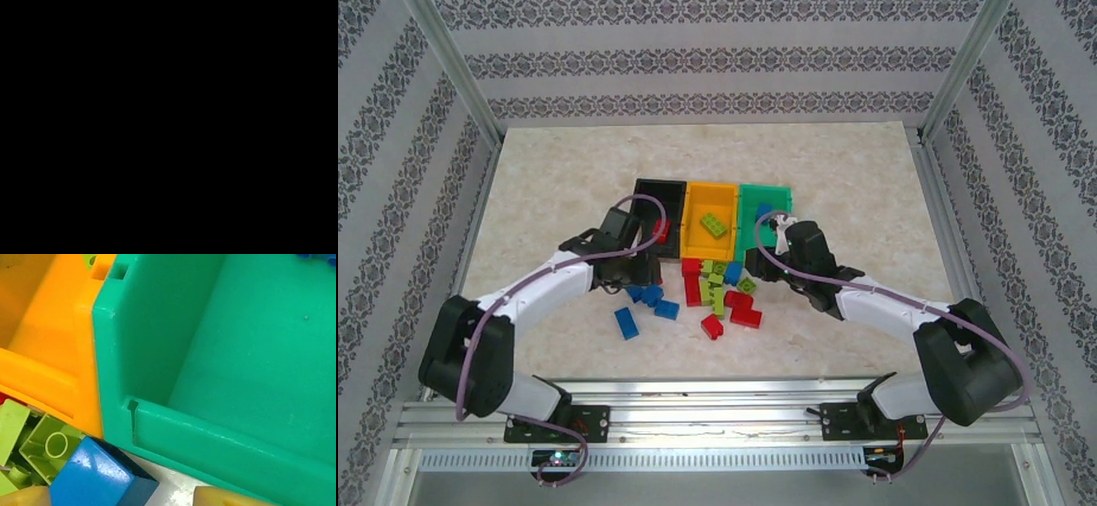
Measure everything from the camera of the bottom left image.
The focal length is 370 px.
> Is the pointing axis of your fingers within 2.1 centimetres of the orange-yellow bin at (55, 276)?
no
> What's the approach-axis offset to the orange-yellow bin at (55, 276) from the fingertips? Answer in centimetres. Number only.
19.0
